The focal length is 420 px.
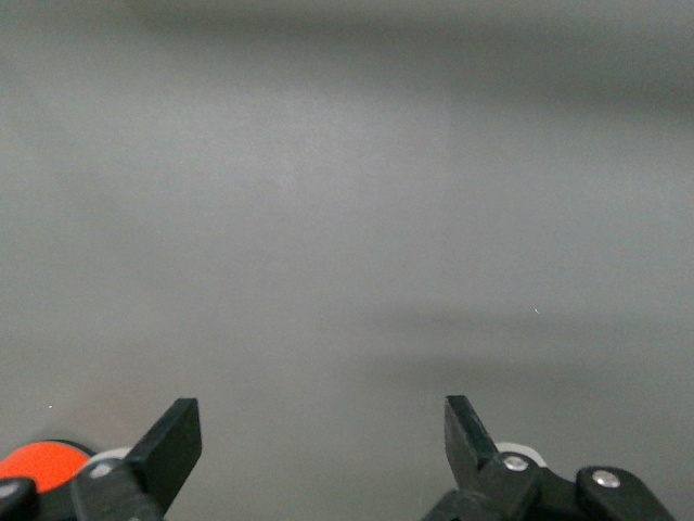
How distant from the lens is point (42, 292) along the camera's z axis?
0.605 metres

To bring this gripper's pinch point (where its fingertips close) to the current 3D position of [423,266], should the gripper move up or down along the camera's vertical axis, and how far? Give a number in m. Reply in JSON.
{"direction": "up", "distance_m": 0.061}

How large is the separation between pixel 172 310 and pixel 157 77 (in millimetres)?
318

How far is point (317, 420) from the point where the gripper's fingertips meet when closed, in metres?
0.476

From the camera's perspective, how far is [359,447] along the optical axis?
2.008 ft

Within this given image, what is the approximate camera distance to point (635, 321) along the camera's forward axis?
56.5 cm

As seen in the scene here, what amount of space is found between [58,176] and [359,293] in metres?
0.451

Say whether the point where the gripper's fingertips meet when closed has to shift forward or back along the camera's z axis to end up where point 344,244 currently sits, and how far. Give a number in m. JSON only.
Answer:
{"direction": "forward", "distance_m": 0.409}

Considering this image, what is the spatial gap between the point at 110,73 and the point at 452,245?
515mm

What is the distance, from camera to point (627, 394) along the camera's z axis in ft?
1.900

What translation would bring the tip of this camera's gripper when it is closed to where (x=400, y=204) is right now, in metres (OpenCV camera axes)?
(0.077, -0.143, 0.398)

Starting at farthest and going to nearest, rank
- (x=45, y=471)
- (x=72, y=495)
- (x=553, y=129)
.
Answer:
(x=45, y=471)
(x=553, y=129)
(x=72, y=495)

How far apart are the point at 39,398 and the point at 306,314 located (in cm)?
43.0

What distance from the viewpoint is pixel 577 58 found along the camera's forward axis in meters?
0.526

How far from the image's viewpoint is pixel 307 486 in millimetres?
624

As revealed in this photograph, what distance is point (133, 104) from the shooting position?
1.845 feet

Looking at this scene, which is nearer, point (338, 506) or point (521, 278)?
point (521, 278)

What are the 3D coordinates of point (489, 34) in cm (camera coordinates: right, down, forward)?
(17.6, -29.2, 52.8)

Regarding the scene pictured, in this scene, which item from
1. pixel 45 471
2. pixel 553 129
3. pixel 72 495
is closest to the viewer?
pixel 72 495

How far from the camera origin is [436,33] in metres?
0.531

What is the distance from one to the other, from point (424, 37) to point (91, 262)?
54.8 cm

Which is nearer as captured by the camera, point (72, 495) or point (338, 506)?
point (72, 495)

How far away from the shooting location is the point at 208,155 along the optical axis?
0.566m

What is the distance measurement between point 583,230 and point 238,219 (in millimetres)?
464

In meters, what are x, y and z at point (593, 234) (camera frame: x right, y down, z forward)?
(0.323, -0.040, 0.553)

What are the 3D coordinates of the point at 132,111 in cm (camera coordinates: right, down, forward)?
(-29.4, -20.8, 56.3)

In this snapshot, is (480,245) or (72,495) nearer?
(72,495)
